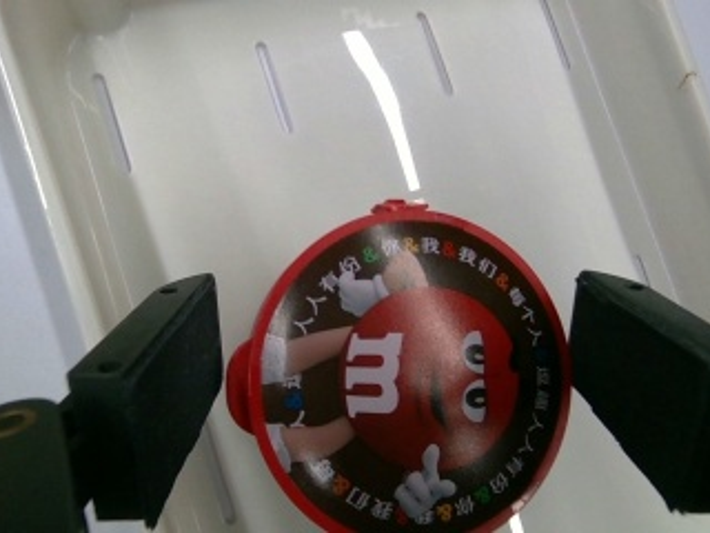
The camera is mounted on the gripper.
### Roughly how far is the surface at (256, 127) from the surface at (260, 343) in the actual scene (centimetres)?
Around 11.2 centimetres.

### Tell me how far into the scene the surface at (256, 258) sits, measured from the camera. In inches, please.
Around 6.4 inches.

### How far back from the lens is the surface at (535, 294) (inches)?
Around 3.3 inches.

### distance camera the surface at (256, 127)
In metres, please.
Around 0.167 metres.

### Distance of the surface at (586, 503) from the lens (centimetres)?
Around 17.5 centimetres.

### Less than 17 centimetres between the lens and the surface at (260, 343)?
Yes.

